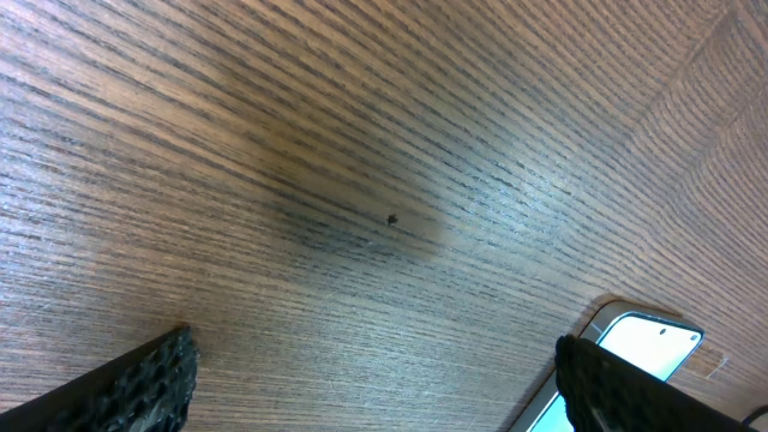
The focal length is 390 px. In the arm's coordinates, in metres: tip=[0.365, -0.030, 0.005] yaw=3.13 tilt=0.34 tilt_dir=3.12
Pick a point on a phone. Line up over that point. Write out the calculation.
Phone: pixel (649, 336)
Where the gripper would land: (359, 307)
Offset right in the image: about 0.124 m
Offset up in the image: about -0.043 m
Image right, in the arm's axes = (cos(yaw), sin(yaw)) = (cos(3.13), sin(3.13)) = (-1.000, 0.012)
Image up, in the arm's axes = (-sin(yaw), cos(yaw)) = (-0.012, -1.000)
Move = offset right * image right + offset up * image up = 0.124 * (-1.000, 0.012) + (-0.043) * (-0.012, -1.000) = (-0.123, 0.044) m
Target = tip + move = (0.365, -0.030) + (-0.123, 0.044) = (0.242, 0.014) m
Length of the move = sqrt((-0.123)^2 + 0.044^2) = 0.131 m
Lined up before the move (within 0.02 m)? 0.131 >= 0.02, so no
